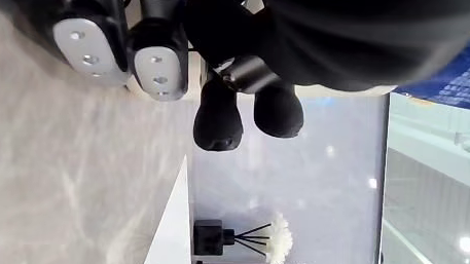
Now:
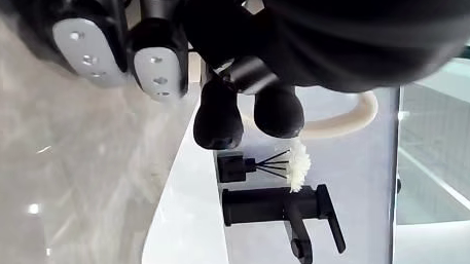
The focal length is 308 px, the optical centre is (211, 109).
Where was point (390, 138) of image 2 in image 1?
[373, 216]
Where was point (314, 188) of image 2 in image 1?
out of view
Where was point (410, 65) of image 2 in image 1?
on the gripper
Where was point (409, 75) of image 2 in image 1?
on the gripper
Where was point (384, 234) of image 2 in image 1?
out of view
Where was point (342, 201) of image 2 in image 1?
out of view
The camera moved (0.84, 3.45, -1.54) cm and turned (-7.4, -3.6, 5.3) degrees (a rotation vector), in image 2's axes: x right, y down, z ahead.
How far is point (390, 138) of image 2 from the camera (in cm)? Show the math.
Match in image 1: (373, 216)
Lens distortion: small
Without the rotation = (373, 216) rotated by (7.4, 3.6, -5.3) degrees = (400, 160)
Shift in y = 160 - 138 = 22 px
Pixels from centre = 160 - 109 = 51 px
Depth = (focal length * move down - pixels from centre * move ahead) / shift = (308 * 3.45 - 51 * (-1.54)) / 22 = (1062.6 - (-78.54)) / 22 = 1141.14 / 22 = 51.9 cm
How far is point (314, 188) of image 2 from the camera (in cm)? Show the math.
Match in image 1: out of view, so can't triangulate
Depth by eye ~ 55.7 cm
